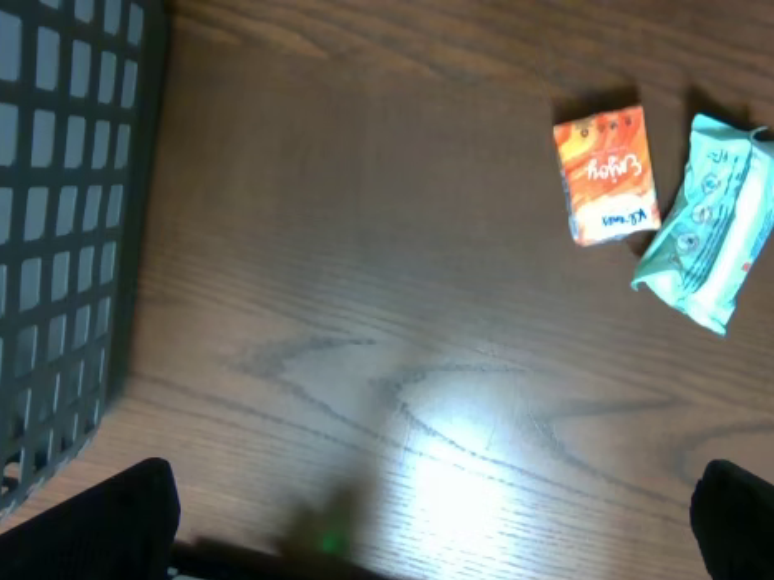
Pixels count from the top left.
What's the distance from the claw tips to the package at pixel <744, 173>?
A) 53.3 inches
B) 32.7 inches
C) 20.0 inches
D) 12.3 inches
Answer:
D) 12.3 inches
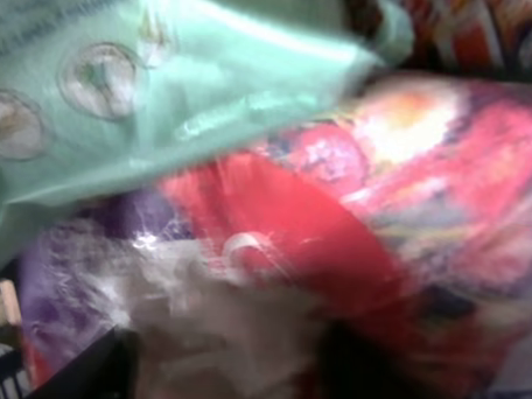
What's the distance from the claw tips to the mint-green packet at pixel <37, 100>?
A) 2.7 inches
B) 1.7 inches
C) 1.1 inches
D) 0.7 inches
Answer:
A) 2.7 inches
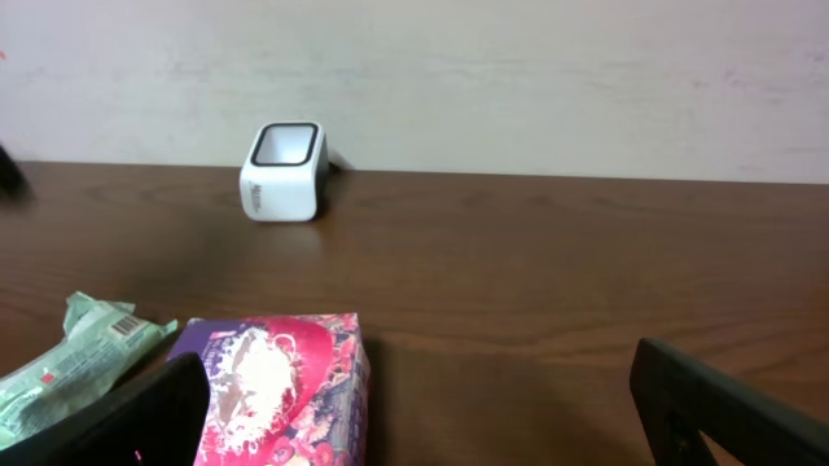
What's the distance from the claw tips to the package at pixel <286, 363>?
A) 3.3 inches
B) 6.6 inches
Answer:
B) 6.6 inches
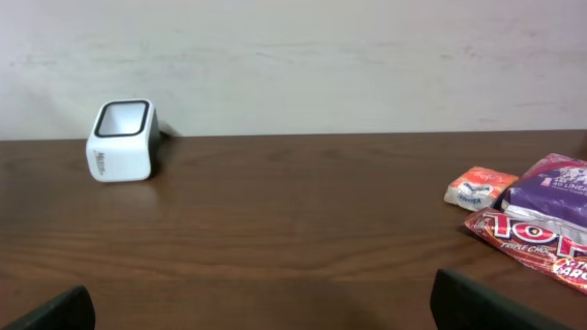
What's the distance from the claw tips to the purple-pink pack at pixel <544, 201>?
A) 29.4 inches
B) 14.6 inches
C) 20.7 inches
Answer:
B) 14.6 inches
